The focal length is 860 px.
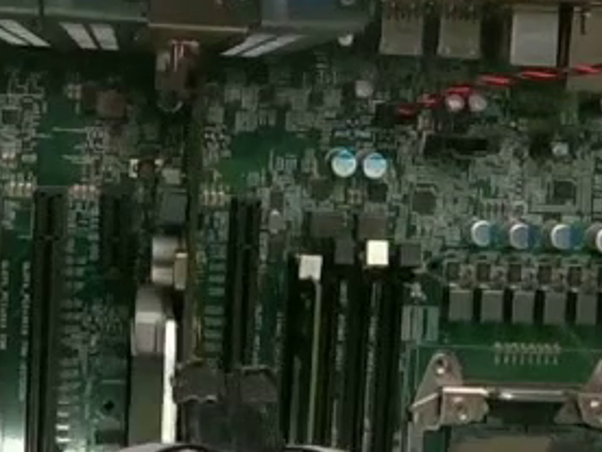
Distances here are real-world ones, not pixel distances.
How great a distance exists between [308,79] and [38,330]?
11.6 cm

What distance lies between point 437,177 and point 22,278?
136 millimetres

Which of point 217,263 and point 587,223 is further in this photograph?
point 587,223

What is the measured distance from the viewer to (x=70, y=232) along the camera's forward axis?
0.26 m

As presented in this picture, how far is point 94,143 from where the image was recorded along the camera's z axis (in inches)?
10.34

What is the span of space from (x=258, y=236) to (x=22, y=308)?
0.254 ft

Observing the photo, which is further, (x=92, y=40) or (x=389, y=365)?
(x=389, y=365)

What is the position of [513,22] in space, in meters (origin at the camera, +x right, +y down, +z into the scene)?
(0.061, -0.059, 0.255)

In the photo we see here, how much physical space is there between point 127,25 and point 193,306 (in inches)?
4.85

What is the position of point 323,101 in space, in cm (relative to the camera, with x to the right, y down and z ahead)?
(0.7, -4.0, 27.4)

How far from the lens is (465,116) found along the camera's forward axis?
28.2cm

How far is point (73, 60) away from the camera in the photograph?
0.26m

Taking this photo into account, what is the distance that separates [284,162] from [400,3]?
6.0cm

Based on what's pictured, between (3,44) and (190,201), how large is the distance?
75 mm

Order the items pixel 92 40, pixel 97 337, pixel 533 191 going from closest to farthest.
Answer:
pixel 92 40
pixel 97 337
pixel 533 191

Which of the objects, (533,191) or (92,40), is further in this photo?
(533,191)

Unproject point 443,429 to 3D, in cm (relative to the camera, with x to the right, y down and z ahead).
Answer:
(4.5, 6.5, 29.6)

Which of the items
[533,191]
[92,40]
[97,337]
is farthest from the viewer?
[533,191]

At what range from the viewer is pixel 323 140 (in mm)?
277

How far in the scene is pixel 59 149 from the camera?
10.27 inches

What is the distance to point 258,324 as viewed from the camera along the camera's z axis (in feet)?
0.92

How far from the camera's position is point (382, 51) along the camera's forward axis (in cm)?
26.2

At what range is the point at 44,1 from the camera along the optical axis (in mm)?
153
